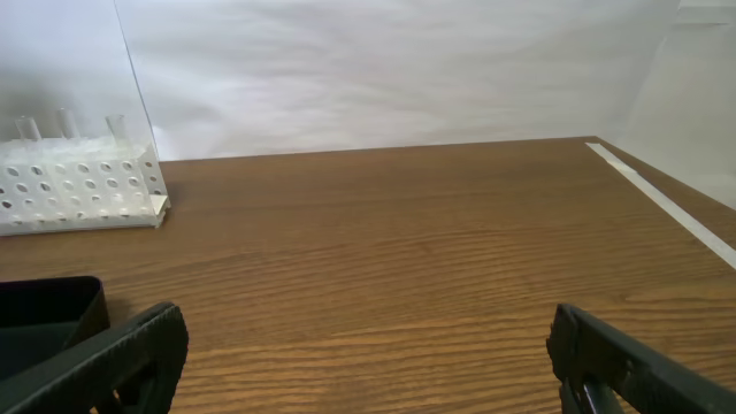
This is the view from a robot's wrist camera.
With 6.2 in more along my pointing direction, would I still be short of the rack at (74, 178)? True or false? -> true
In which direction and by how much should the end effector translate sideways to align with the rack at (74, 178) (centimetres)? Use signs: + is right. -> -33.2
